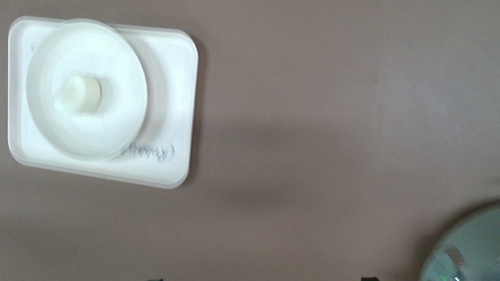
Work out how far the tray is from the camera's viewpoint.
A. 20 inches
B. 39 inches
=> A
Work out how far the bun is from the camera's viewpoint.
A. 19 inches
B. 50 inches
C. 31 inches
=> A
Work out how far the plate is from the camera's viewpoint.
A. 12 inches
B. 21 inches
C. 37 inches
D. 7 inches
=> B
Not the length, the width: how wide is the plate?
A. 12 inches
B. 7 inches
C. 30 inches
D. 19 inches
=> B
